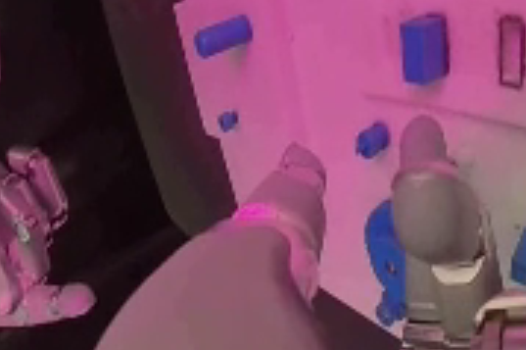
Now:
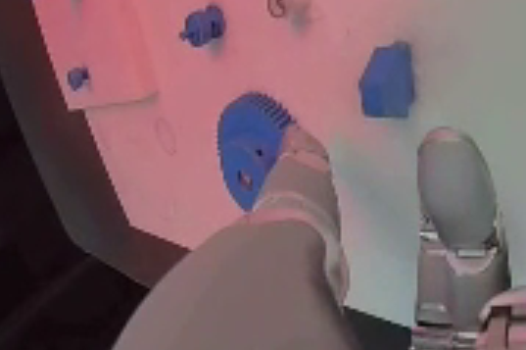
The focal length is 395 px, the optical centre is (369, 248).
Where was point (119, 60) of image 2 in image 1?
[274, 125]
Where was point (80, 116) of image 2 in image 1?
[215, 142]
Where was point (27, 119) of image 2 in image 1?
[145, 112]
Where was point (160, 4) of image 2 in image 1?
[328, 105]
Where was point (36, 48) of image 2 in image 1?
[170, 64]
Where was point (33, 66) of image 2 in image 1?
[163, 76]
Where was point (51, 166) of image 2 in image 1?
[164, 160]
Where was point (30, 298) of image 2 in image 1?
[113, 257]
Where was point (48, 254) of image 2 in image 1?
[135, 220]
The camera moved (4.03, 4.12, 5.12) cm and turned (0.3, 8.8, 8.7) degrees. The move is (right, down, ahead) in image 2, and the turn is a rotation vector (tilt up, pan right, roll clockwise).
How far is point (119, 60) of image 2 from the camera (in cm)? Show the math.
Same point in image 1: (274, 125)
Lens distortion: too large to triangulate
Depth ≈ 20.9 cm
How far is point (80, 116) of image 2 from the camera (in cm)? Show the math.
Same point in image 1: (215, 142)
Lens distortion: too large to triangulate
Depth ≈ 31.0 cm
